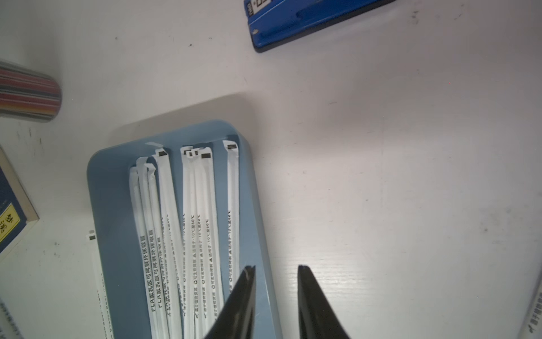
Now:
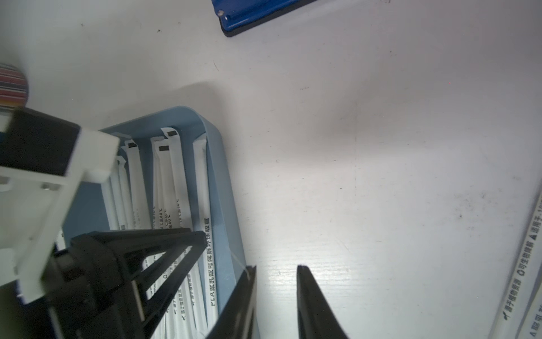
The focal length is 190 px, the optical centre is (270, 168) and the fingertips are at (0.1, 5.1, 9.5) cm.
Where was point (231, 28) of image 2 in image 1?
[262, 44]
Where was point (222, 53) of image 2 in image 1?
[254, 67]
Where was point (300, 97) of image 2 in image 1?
[327, 111]
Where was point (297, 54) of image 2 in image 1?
[326, 71]
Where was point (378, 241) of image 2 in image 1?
[403, 252]
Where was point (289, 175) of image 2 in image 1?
[316, 185]
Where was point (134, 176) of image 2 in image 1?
[164, 184]
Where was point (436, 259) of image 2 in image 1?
[460, 272]
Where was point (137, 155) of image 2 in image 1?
[167, 163]
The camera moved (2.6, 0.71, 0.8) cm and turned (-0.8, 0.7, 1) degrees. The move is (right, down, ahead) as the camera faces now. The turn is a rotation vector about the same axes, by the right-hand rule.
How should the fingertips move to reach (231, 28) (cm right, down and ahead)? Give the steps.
Match in image 1: (262, 44)
Lens distortion: small
Without the rotation = (262, 44) rotated by (0.8, -0.7, -1) degrees = (257, 40)
Shift in x = 257 - 231 = 26 px
Pixels from centre = 257 - 270 = -13 px
Depth = (focal length × move right - pixels from centre × move ahead) / shift = (190 × 2.6 - (-13) × 0.8) / 26 = (494 - (-10.4)) / 26 = 504.4 / 26 = 19.4 cm
Right of the camera ≈ -4.0 cm
Down from the camera ≈ -13.4 cm
Offset = (right, down, depth) - fingertips = (-4.0, -13.4, 19.4) - (0.1, 5.1, 9.5) = (-4.1, -18.5, 9.9) cm
Between the fingers? no
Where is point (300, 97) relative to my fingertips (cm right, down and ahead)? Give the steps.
Match in image 1: (327, 111)
Lens distortion: small
Without the rotation = (327, 111) rotated by (0.8, -0.7, -1) degrees = (324, 107)
Shift in x = 324 - 300 = 24 px
Pixels from centre = 324 - 270 = 54 px
Depth = (focal length × move right - pixels from centre × move ahead) / shift = (190 × 2.6 - 54 × 0.8) / 24 = (494 - 43.2) / 24 = 450.8 / 24 = 18.8 cm
Right of the camera ≈ 2.9 cm
Down from the camera ≈ -6.5 cm
Offset = (right, down, depth) - fingertips = (2.9, -6.5, 18.8) - (0.1, 5.1, 9.5) = (2.8, -11.6, 9.3) cm
Between the fingers? no
